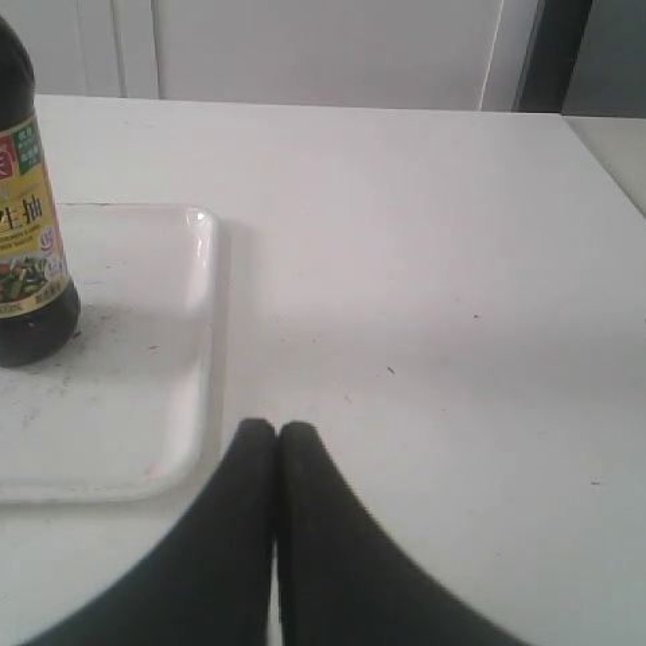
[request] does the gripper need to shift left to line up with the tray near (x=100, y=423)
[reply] Yes
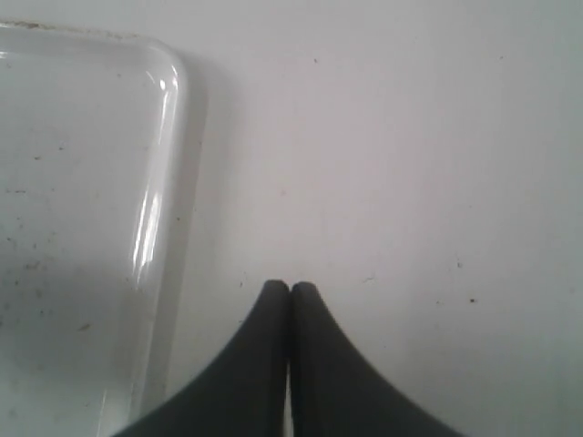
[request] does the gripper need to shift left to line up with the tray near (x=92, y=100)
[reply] Yes
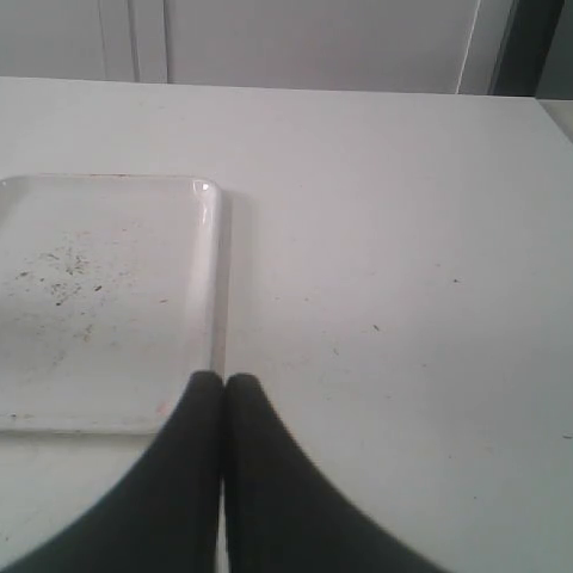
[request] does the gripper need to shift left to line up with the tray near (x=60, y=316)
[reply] Yes
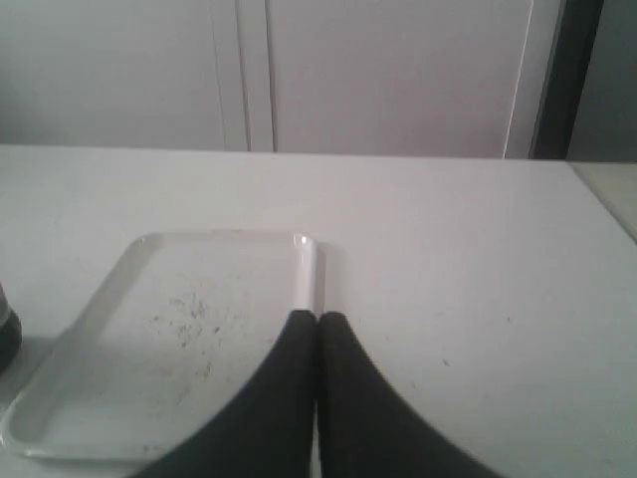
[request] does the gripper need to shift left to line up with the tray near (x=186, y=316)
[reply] Yes
